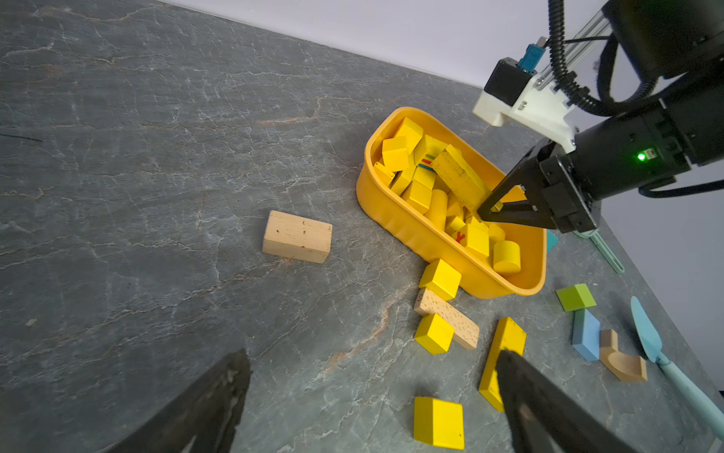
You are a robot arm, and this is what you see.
how far is the orange tub at [392, 215] off the gripper centerline, left or right? Tell me briefly.
About 1.2 inches to the right, I think.
Looking down the gripper's axis, how far ahead of the tips is the orange tub at [392, 215]? Tell me briefly.
7.5 inches along the approach axis.
